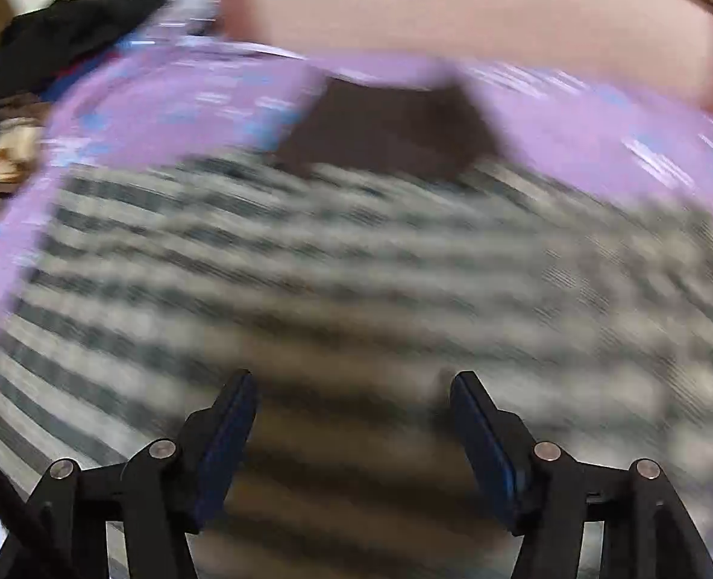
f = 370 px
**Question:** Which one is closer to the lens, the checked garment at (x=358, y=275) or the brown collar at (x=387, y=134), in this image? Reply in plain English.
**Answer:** Pretty sure it's the checked garment.

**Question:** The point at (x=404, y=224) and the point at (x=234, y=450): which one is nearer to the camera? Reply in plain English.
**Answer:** Pretty sure it's the point at (x=234, y=450).

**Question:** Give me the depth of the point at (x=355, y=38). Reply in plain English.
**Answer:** Around 38.2cm.

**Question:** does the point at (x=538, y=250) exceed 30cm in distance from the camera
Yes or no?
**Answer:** no

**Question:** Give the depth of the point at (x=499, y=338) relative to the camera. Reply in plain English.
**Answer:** It's about 15.6cm away.

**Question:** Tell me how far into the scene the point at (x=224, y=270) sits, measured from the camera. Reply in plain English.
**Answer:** 18.4cm, roughly.

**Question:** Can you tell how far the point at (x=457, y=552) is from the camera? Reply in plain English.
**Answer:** 11.1cm or so.

